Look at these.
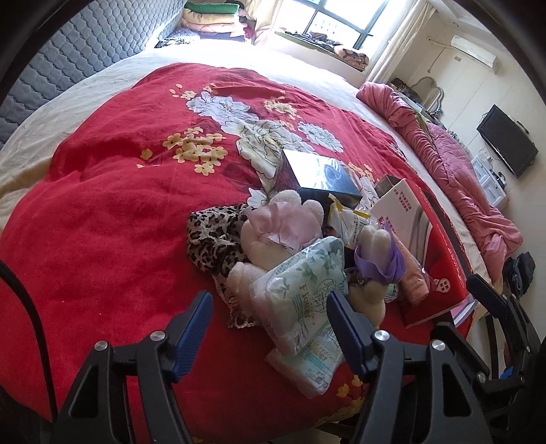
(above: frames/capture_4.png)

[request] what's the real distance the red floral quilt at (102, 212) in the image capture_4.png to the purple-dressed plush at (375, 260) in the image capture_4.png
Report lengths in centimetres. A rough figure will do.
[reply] 24 centimeters
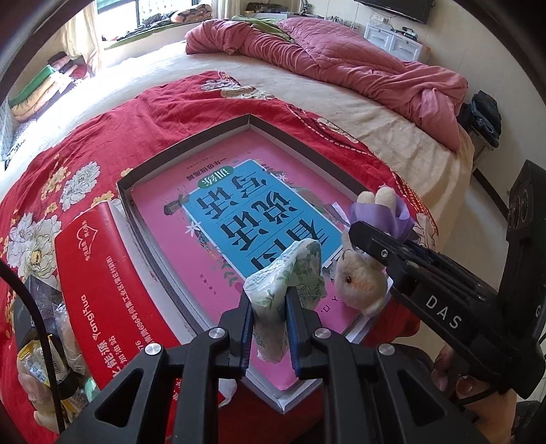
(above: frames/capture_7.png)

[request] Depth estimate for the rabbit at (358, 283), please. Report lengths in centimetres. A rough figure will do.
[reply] 15 centimeters
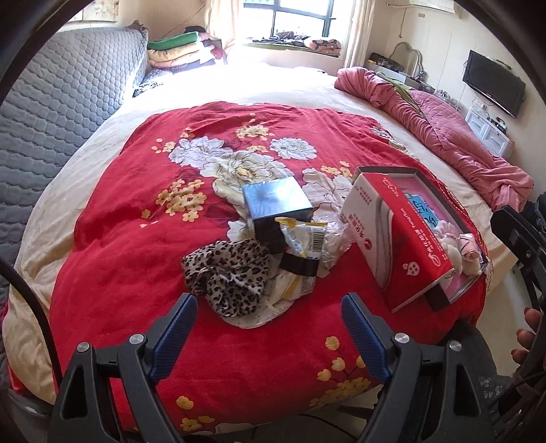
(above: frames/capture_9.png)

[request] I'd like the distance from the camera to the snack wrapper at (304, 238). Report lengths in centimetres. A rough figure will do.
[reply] 23 centimeters
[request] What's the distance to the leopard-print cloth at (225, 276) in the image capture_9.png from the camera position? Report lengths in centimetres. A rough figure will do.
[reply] 22 centimeters
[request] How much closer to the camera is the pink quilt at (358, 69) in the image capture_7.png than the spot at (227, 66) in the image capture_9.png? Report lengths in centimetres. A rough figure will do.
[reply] 78 centimeters
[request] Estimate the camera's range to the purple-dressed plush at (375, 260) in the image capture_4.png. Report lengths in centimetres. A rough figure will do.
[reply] 15 centimeters
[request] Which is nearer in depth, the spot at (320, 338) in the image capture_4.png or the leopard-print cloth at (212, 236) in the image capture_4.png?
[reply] the spot at (320, 338) in the image capture_4.png
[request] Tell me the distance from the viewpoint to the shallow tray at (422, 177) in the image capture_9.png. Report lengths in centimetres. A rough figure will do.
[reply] 41 centimeters
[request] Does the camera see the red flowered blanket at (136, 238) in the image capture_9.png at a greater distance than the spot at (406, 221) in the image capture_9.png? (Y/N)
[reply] Y
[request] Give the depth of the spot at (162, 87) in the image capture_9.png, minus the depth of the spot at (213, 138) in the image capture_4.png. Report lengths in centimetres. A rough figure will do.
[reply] 56 centimeters
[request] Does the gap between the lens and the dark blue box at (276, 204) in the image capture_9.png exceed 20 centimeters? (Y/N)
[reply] Y
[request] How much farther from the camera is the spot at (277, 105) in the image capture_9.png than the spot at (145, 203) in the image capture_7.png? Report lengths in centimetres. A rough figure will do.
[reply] 37 centimeters
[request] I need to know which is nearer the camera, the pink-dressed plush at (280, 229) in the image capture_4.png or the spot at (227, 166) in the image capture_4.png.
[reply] the pink-dressed plush at (280, 229) in the image capture_4.png
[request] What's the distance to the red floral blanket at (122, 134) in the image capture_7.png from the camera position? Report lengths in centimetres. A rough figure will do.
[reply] 31 centimeters
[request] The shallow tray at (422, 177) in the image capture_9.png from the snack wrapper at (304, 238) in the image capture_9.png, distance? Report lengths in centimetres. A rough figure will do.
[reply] 42 centimeters
